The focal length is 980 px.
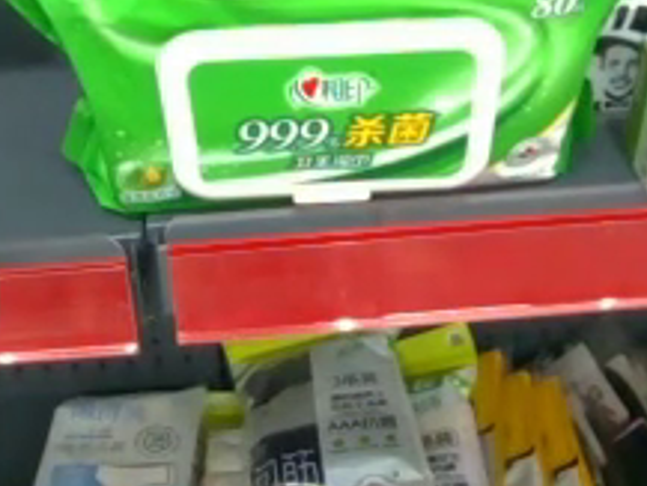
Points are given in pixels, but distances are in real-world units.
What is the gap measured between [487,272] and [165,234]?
0.124 m

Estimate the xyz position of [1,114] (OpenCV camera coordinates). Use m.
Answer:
(-0.151, -0.059, 0.459)

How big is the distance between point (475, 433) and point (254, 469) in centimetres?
16.7

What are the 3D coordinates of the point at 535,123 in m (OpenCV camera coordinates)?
(0.075, -0.042, 0.363)

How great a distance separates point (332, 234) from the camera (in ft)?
1.241

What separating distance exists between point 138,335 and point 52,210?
0.211ft

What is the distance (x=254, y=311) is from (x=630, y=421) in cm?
46.0

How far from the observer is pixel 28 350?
385mm

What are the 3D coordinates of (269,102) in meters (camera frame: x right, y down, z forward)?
(-0.019, -0.047, 0.342)

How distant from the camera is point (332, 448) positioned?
2.279 feet

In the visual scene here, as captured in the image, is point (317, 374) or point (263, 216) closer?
point (263, 216)

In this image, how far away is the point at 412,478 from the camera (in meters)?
0.678

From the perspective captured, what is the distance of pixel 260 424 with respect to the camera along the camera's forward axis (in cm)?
74.3

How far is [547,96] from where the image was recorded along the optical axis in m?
0.355

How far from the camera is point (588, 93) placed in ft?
1.325

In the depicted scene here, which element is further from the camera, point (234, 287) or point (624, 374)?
point (624, 374)

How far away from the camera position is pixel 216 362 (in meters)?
0.805

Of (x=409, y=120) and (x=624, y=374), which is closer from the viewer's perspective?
(x=409, y=120)

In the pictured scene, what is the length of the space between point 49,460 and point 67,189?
39.7cm

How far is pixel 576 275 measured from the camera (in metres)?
0.385

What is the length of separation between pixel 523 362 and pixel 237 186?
49.2 cm
